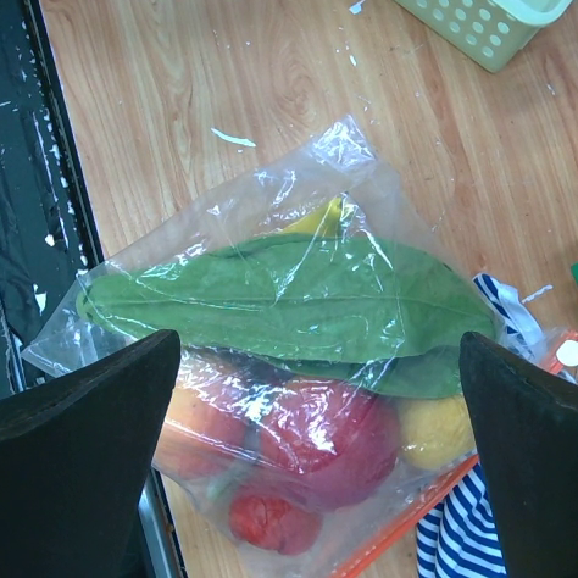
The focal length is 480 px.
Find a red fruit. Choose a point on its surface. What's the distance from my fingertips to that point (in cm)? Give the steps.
Where the fingertips would meet: at (317, 344), depth ≈ 14.9 cm
Red fruit: at (266, 522), depth ≈ 27.0 cm
Ahead = object depth - fingertip depth = 27.0 - 14.9 = 12.1 cm
Right of the fingertips ≈ -3.4 cm
Down from the fingertips ≈ 11.8 cm
Total distance = sqrt(ahead^2 + right^2 + down^2) = sqrt(12.1^2 + (-3.4)^2 + 11.8^2) = 17.2 cm
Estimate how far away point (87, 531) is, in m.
0.096
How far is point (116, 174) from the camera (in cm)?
33.9
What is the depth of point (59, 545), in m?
0.086
